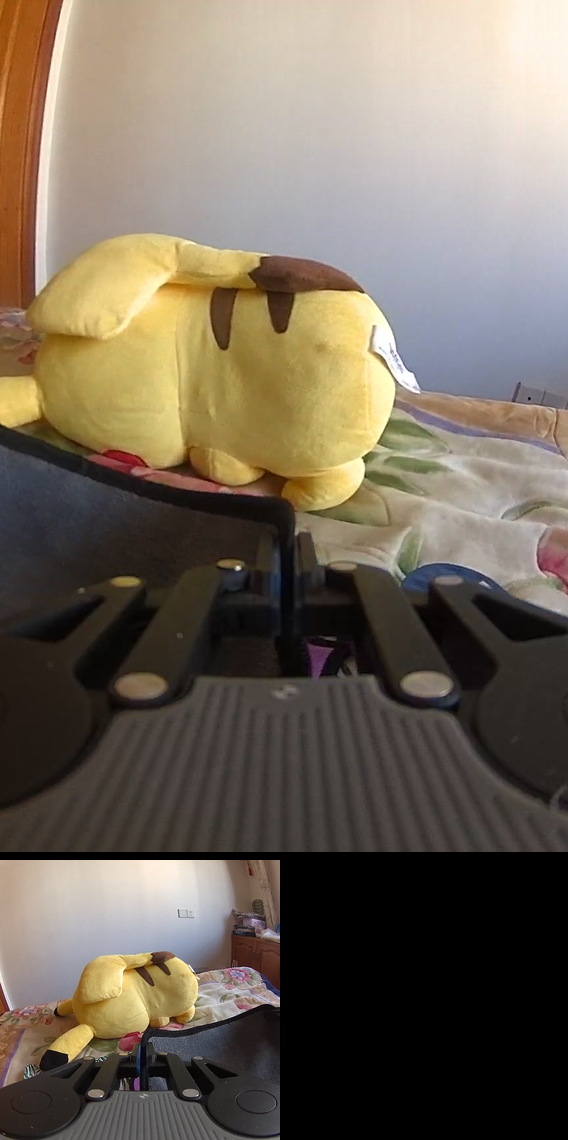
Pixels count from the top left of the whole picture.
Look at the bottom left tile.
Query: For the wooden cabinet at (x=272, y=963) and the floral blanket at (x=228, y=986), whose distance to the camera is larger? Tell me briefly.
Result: The wooden cabinet, I'd say.
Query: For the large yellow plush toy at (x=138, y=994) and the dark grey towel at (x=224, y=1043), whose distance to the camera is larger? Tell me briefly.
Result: The large yellow plush toy, I'd say.
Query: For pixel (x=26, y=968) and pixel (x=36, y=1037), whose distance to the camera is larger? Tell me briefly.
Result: Pixel (x=26, y=968), I'd say.
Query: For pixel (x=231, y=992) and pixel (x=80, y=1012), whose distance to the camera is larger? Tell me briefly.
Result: Pixel (x=231, y=992), I'd say.
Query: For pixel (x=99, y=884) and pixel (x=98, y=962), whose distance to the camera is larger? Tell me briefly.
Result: Pixel (x=99, y=884), I'd say.
